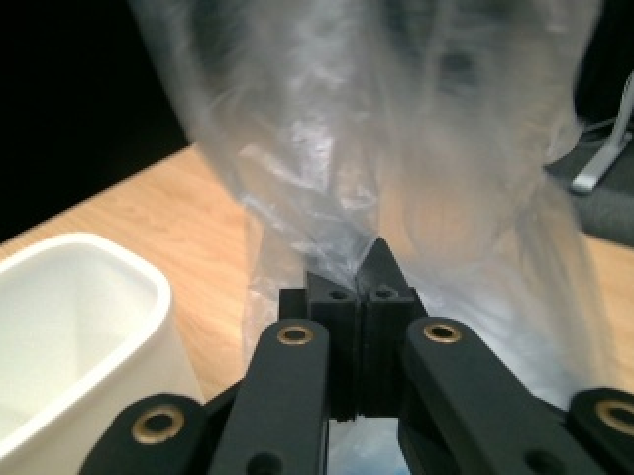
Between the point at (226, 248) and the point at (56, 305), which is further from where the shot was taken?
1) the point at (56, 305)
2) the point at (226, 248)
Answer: 2
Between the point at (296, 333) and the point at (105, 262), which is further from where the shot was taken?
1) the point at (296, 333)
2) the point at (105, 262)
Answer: 2
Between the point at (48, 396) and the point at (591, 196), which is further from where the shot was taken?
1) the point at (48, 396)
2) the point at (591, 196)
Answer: 2
